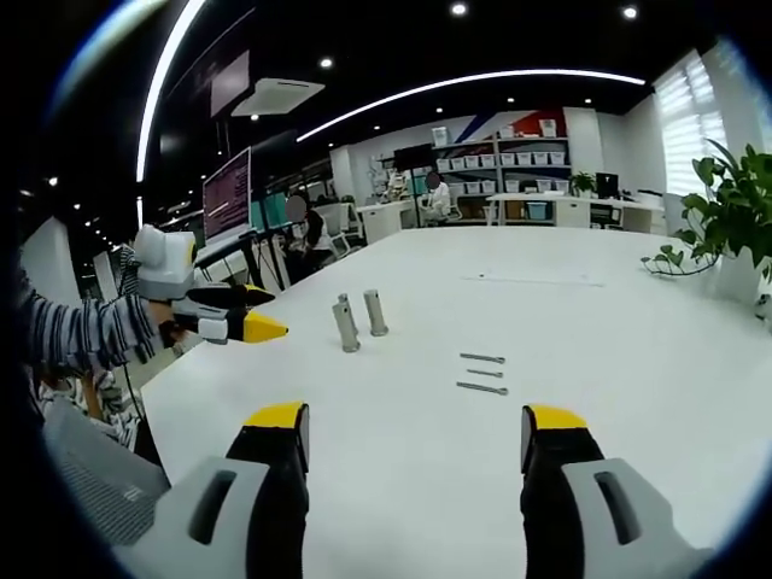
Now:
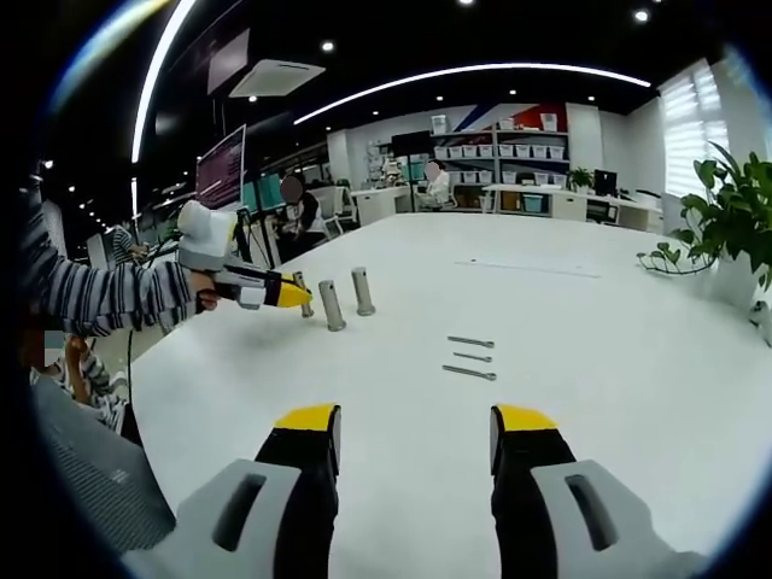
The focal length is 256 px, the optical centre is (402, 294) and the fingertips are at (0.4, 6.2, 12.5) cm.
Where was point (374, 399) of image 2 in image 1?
[391, 417]
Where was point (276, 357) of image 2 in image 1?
[294, 379]
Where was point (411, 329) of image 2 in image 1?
[425, 348]
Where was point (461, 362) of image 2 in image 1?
[475, 378]
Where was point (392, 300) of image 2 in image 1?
[404, 319]
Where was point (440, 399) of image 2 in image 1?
[456, 415]
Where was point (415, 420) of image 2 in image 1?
[432, 436]
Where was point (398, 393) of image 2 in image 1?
[415, 411]
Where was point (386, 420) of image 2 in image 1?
[404, 436]
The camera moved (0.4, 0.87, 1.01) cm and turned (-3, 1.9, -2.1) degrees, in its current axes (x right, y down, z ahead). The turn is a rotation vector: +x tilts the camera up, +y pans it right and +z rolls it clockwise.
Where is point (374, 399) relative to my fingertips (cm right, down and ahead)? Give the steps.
In image 1: (391, 417)
Lens distortion: small
Without the rotation = (391, 417) rotated by (3, -1.9, 2.1) degrees = (379, 401)
Parallax in x = 379 − 374 = 5 px, too small to triangulate
Depth by eye ≈ 21.4 cm
Right of the camera ≈ -2.5 cm
Down from the camera ≈ 9.4 cm
From the fingertips = (right, down, depth) − fingertips = (-2.5, 9.4, 21.4) − (0.4, 6.2, 12.5) = (-2.9, 3.2, 8.9) cm
Between the fingers? no
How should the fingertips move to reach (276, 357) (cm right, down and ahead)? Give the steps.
In image 1: (294, 379)
Lens distortion: too large to triangulate
Depth by eye ≈ 27.8 cm
Right of the camera ≈ -15.3 cm
Down from the camera ≈ 7.7 cm
From the fingertips = (right, down, depth) − fingertips = (-15.3, 7.7, 27.8) − (0.4, 6.2, 12.5) = (-15.7, 1.5, 15.3) cm
Between the fingers? no
